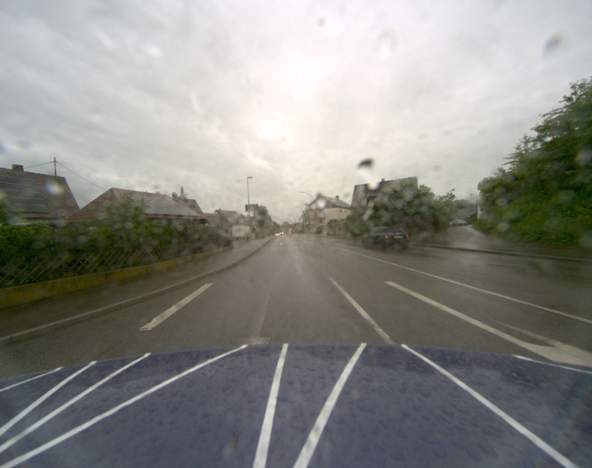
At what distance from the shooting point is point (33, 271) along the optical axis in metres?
5.06

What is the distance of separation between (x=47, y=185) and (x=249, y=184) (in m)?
20.6

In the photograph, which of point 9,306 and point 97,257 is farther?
point 97,257

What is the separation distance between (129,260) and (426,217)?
21.9 m

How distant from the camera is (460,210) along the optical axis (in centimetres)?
4442

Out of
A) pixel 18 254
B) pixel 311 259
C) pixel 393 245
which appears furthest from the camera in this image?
pixel 393 245

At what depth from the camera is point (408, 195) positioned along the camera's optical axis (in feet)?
68.4

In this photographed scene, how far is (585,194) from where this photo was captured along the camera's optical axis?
1311cm

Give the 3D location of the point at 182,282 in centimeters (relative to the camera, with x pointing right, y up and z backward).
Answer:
(-353, -151, -704)

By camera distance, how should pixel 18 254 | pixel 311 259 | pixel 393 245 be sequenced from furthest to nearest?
pixel 393 245 > pixel 311 259 > pixel 18 254

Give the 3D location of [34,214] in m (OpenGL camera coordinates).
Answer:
(-23.80, 1.80, -19.87)

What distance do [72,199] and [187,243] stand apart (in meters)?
23.4

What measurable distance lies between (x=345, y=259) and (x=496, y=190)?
20826mm

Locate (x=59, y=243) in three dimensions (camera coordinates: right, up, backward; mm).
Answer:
(-6010, -249, -5587)

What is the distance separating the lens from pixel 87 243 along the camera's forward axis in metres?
5.95

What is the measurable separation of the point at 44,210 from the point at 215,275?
974 inches

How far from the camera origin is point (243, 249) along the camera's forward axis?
16.9m

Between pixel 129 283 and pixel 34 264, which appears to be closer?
pixel 34 264

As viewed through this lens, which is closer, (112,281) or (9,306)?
(9,306)

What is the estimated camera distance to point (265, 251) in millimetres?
16600

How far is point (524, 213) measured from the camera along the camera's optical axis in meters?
15.4

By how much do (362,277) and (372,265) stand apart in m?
2.44

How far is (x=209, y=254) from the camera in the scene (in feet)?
39.9
